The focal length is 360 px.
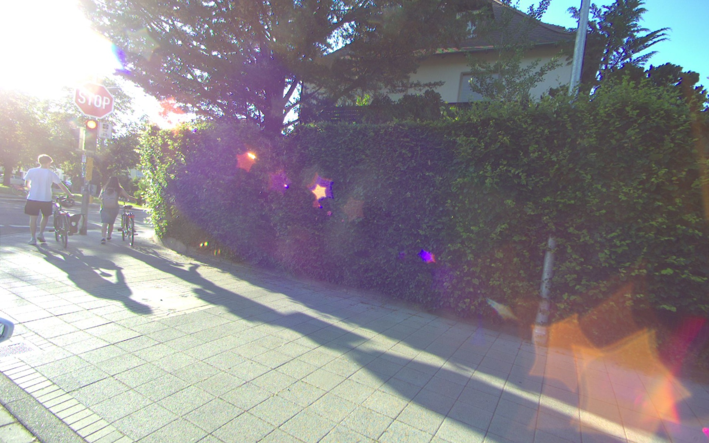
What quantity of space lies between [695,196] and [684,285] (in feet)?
3.14

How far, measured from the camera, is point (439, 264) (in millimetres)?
5506

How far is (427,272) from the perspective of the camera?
18.5 ft

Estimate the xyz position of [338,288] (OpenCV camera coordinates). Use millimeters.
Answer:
(-311, 975, 6518)

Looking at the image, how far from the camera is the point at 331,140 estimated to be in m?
6.31

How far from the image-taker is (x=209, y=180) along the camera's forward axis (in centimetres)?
766

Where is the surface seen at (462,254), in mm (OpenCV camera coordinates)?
(1550, 328, 5307)

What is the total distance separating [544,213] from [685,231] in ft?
4.58

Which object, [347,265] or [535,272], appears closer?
[535,272]

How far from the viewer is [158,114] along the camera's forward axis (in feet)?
40.9

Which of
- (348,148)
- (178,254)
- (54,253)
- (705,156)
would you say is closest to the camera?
(705,156)

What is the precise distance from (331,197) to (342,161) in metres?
0.62

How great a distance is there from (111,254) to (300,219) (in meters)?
4.46

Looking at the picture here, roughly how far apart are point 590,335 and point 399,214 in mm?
2958

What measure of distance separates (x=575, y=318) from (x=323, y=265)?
3909 millimetres

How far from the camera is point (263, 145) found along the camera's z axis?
7031mm

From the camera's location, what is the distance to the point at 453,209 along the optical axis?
536cm

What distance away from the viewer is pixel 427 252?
5.59 meters

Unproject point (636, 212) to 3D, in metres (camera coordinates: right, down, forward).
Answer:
(3.26, -0.21, 4.24)

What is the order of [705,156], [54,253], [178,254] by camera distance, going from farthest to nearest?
[178,254] > [54,253] > [705,156]

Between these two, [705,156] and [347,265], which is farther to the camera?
[347,265]

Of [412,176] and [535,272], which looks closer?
[535,272]

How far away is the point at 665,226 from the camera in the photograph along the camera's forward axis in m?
4.10
